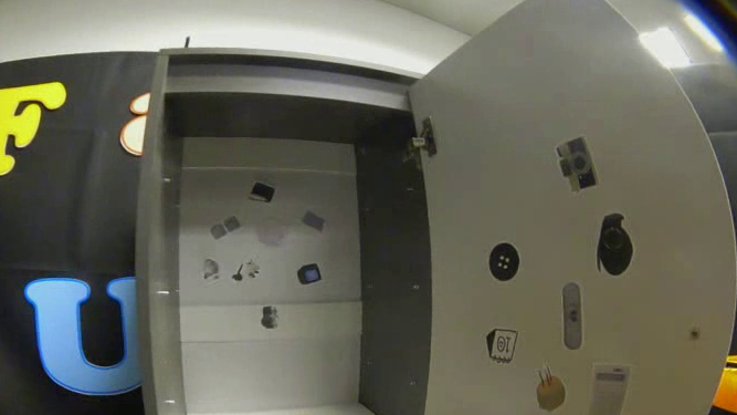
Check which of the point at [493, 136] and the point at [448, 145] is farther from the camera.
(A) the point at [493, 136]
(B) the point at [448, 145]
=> B
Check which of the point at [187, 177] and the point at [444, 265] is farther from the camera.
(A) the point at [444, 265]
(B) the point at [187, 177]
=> B
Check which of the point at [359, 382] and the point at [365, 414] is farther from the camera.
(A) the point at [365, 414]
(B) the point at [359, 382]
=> B
